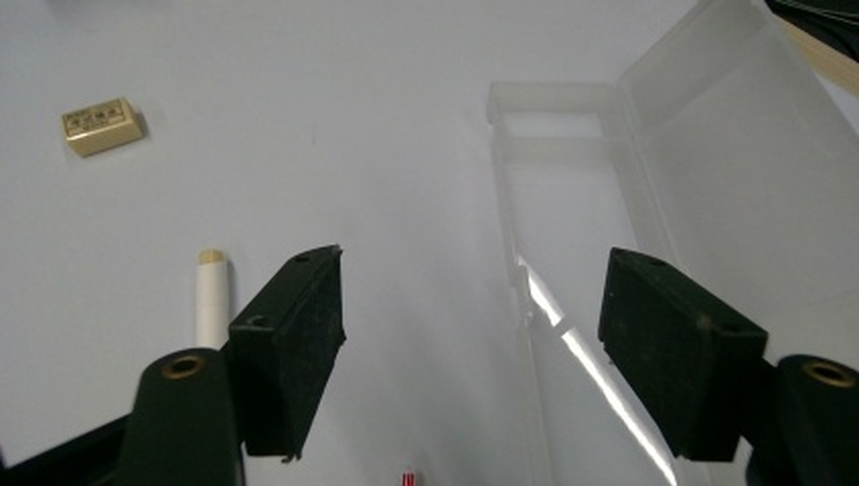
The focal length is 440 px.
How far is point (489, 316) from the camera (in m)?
0.197
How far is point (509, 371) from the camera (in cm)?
18.5
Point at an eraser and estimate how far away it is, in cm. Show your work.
Pixel: (102, 126)
Edges: (95, 106), (109, 149)
Span in pixels = √((109 - 95)² + (149 - 106)²) = 45 px
True span ≈ 2.3 cm
Depth = focal length · true span / span in pixels = 440 · 2.3 / 45 = 22.5 cm
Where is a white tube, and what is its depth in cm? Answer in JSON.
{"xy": [213, 278], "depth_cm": 18.9}
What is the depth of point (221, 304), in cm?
18.7
